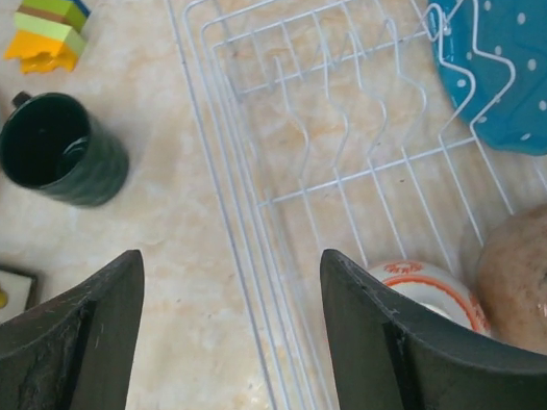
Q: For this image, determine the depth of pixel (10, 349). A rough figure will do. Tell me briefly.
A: Pixel (10, 349) appears at a camera distance of 0.07 meters.
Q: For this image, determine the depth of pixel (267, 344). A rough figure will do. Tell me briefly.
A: Pixel (267, 344) appears at a camera distance of 0.38 meters.
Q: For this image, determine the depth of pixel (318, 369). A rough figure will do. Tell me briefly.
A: Pixel (318, 369) appears at a camera distance of 0.37 meters.
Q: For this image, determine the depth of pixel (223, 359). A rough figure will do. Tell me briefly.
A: Pixel (223, 359) appears at a camera distance of 0.39 meters.
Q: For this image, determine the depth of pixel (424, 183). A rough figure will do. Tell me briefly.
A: Pixel (424, 183) appears at a camera distance of 0.40 meters.
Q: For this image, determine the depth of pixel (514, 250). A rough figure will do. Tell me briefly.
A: Pixel (514, 250) appears at a camera distance of 0.31 meters.
